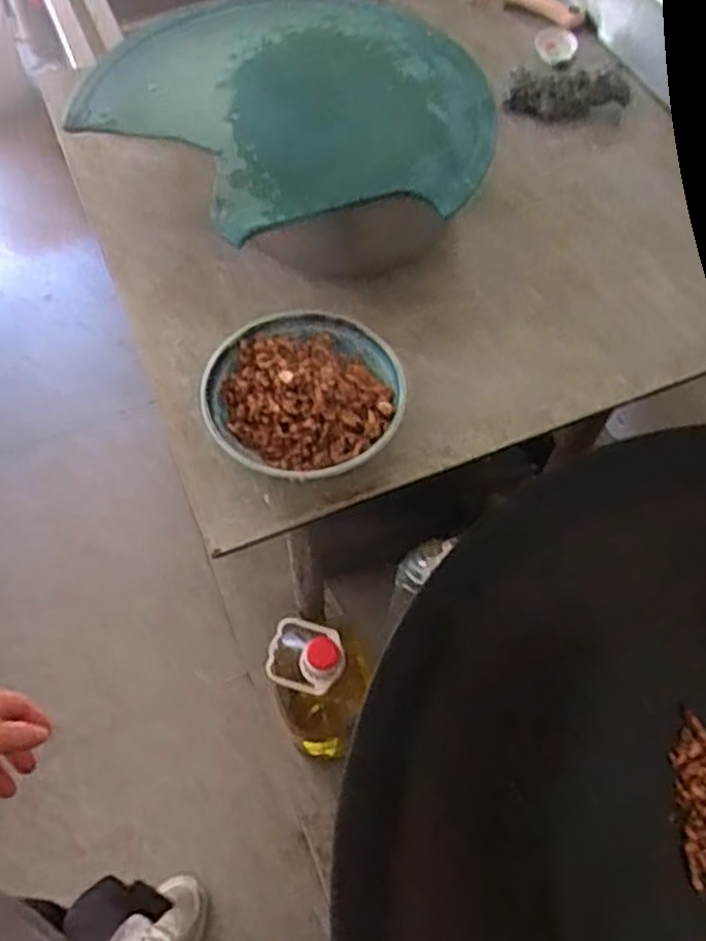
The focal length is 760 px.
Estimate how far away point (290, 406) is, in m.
0.543
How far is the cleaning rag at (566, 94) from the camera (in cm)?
77.2
